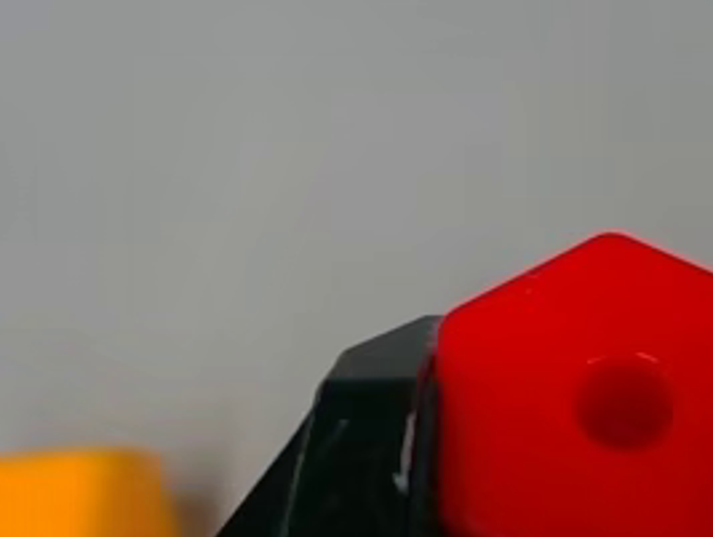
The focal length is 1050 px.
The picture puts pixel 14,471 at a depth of 4.8 inches.
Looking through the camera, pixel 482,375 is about 3.2 inches away.
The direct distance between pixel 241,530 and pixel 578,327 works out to 1.2 inches.
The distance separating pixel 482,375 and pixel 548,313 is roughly 0.3 inches.
